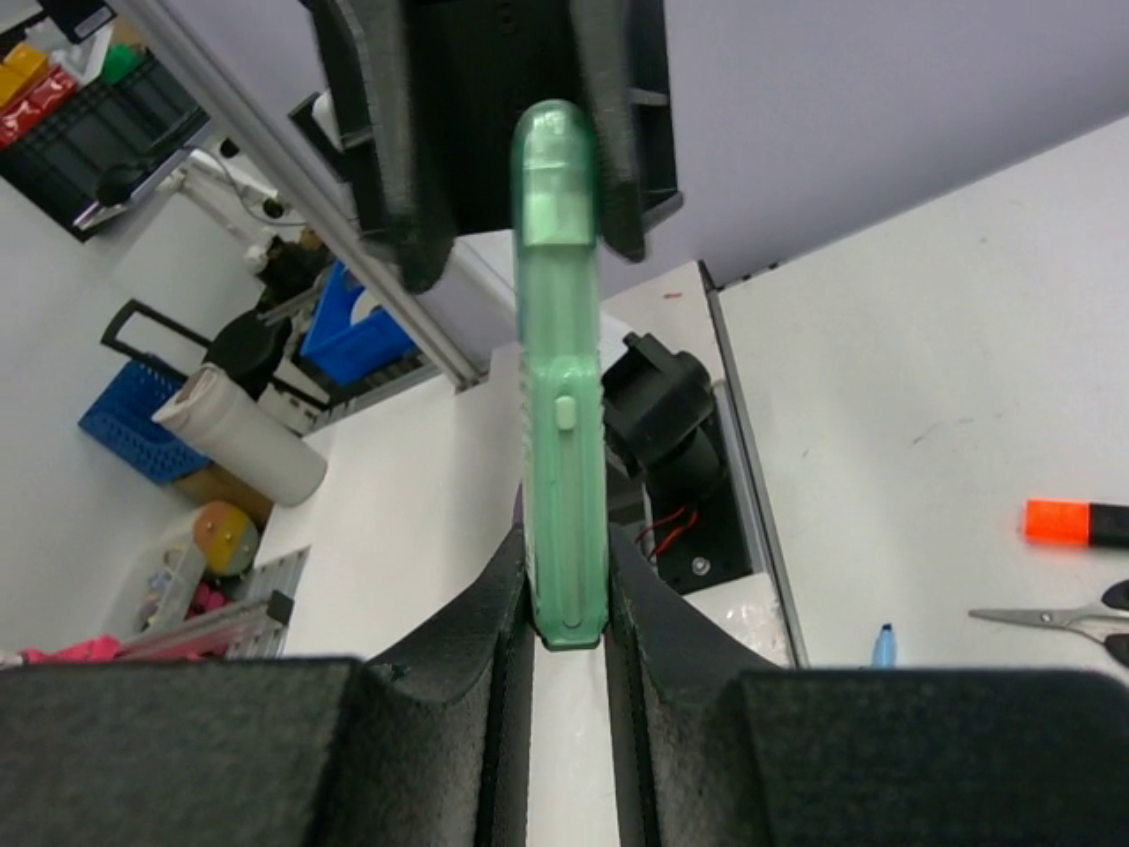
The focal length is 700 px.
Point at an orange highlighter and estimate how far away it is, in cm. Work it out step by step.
Position in the image: (1052, 521)
Endpoints: (1075, 546), (1078, 502)
Apparent size = sqrt((1078 - 1075)^2 + (546 - 502)^2) = 44 px
Physical size: about 2.6 cm
Depth = focal length * physical size / apparent size = 700 * 2.6 / 44 = 41.4 cm
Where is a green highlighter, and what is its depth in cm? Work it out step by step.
Position in the image: (554, 149)
Endpoints: (551, 101), (568, 648)
Apparent size = sqrt((568 - 551)^2 + (648 - 101)^2) = 547 px
Physical size: about 8.3 cm
Depth = focal length * physical size / apparent size = 700 * 8.3 / 547 = 10.6 cm
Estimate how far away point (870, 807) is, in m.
0.030
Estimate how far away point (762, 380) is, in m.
0.615
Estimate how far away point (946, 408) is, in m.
0.507
